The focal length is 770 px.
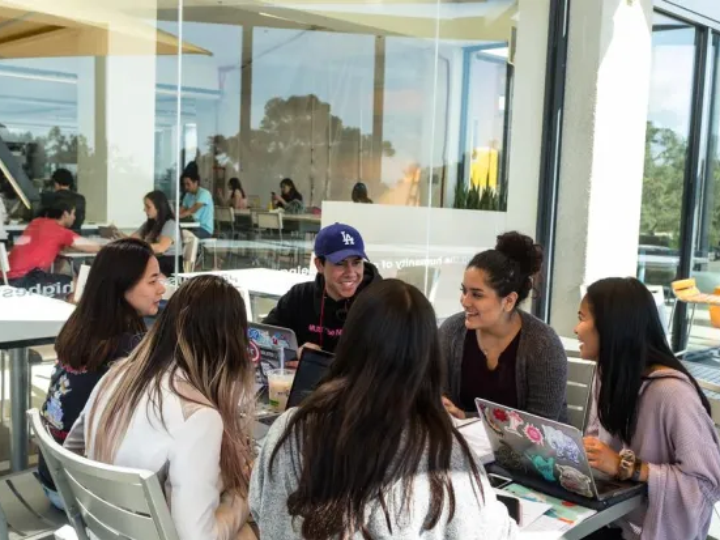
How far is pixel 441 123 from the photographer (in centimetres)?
654

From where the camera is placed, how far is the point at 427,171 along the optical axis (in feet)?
21.5

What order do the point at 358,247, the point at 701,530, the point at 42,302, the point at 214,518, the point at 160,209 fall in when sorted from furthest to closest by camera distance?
the point at 160,209 → the point at 42,302 → the point at 358,247 → the point at 701,530 → the point at 214,518

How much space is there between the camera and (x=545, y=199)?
592 cm

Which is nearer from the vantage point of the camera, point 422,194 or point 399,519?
point 399,519

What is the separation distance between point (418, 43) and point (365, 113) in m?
0.73

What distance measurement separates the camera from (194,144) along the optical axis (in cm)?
510

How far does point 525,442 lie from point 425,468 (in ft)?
2.08

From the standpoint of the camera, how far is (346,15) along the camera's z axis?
6.14 metres

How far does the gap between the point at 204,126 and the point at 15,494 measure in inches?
128

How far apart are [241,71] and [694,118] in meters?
3.64

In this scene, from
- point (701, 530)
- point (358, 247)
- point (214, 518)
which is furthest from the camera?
point (358, 247)

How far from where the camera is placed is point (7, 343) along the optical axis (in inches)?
133

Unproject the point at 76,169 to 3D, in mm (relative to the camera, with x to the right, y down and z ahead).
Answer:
(-1671, -593, 4503)

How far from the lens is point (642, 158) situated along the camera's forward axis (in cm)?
593

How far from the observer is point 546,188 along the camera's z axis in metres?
5.91

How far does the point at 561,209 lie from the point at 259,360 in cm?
376

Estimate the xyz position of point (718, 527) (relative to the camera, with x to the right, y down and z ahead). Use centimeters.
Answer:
(159, 115, 346)

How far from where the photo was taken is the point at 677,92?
6329 mm

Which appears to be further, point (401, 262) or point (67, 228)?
point (401, 262)

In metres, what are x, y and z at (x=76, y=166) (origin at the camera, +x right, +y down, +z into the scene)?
(-1.67, -0.61, 4.50)

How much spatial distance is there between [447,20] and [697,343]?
3.29m

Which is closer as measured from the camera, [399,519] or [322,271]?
[399,519]
